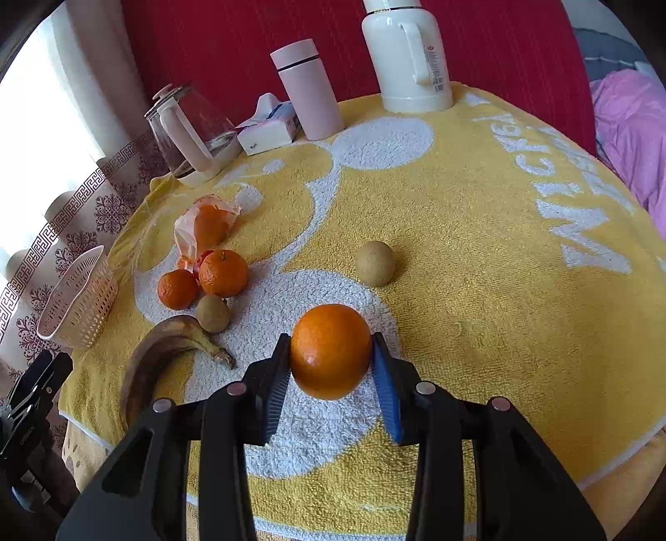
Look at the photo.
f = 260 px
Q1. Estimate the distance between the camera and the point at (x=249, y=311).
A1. about 0.183 m

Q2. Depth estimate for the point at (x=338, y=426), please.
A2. about 0.113 m

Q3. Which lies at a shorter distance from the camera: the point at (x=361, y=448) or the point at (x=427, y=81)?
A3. the point at (x=361, y=448)

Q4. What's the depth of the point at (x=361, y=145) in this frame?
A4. about 0.283 m

